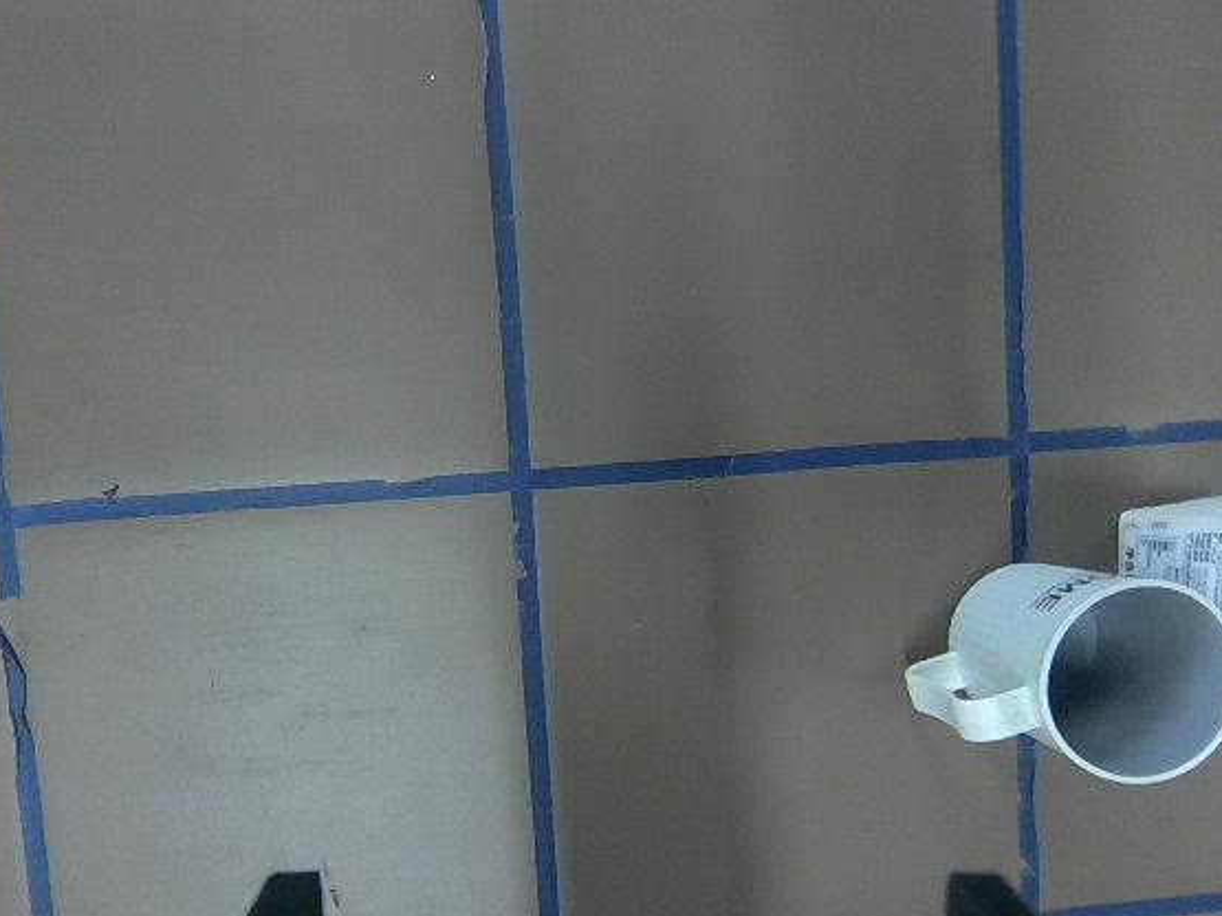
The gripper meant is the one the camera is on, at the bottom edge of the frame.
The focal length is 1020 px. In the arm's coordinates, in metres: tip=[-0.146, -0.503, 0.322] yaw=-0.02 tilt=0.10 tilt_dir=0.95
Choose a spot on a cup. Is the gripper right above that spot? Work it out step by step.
Cup: at (1117, 670)
Going straight down, the gripper lands at: (541, 635)
Error right in the picture ≈ 0.263 m
Error up in the picture ≈ -0.019 m
Picture right, in the arm's axes = (cos(yaw), sin(yaw)) = (cos(-0.02), sin(-0.02)) = (1.000, -0.020)
Picture up, in the arm's axes = (-sin(yaw), cos(yaw)) = (0.020, 1.000)
Move = error right · picture right + error up · picture up = 0.263 · (1.000, -0.020) + (-0.019) · (0.020, 1.000) = (0.263, -0.024) m
Target = tip + move = (-0.146, -0.503) + (0.263, -0.024) = (0.117, -0.527) m
Length of the move = √(0.263² + (-0.024)²) = 0.264 m
Lined up (within 0.02 m)? 0.264 ≥ 0.02, so no
